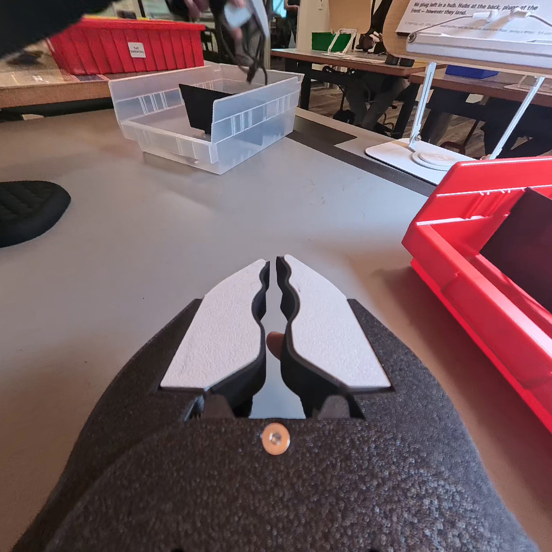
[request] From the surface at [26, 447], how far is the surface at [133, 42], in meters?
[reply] 0.948 m.
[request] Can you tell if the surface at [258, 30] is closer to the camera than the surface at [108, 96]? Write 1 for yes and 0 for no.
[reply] 1
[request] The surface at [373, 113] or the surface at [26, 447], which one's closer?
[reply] The surface at [26, 447].
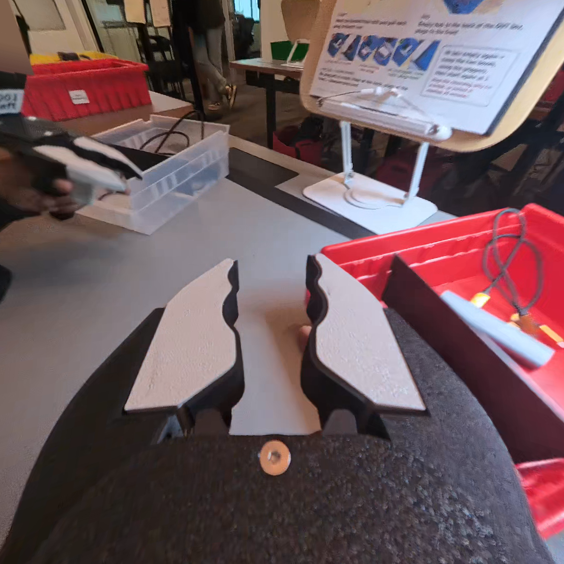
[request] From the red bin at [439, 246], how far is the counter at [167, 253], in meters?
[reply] 0.379 m.
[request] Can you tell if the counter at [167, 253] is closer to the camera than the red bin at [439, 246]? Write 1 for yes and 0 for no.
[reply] 0
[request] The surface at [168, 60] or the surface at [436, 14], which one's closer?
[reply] The surface at [436, 14].
